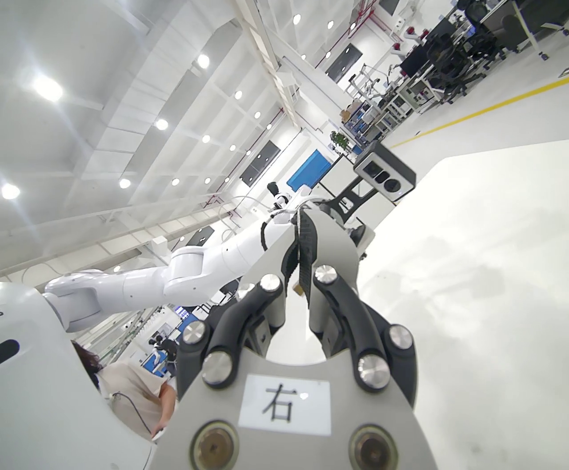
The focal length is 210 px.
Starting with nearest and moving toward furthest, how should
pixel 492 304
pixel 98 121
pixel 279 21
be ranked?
pixel 492 304 → pixel 98 121 → pixel 279 21

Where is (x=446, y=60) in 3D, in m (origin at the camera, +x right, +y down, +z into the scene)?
(2.647, -2.640, 3.203)

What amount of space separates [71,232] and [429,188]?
5735 millimetres

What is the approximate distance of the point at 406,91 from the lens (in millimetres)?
4309

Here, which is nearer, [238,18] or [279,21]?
[238,18]

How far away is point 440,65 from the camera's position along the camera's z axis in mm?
3256

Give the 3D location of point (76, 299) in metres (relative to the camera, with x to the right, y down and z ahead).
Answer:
(-0.440, 0.161, 0.429)

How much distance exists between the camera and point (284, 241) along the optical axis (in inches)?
4.44

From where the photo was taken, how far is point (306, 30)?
4.849 m

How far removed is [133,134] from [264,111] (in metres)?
3.781

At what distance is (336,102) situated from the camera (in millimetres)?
4531

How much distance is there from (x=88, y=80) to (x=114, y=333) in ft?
16.345

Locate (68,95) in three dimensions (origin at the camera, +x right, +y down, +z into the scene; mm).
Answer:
(-2778, -1678, 2519)

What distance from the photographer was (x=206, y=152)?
5633 millimetres

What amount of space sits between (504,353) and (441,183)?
42.0cm

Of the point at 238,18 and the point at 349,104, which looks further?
the point at 349,104

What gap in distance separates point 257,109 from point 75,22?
4.284 m

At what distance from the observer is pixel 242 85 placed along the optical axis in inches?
188.52

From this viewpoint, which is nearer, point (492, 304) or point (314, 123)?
point (492, 304)

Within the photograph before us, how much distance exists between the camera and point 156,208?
18.317ft

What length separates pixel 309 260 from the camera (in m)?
0.107

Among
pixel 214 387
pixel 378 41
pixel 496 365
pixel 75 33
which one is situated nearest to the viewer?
pixel 214 387

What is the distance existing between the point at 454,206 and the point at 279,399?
0.485 meters
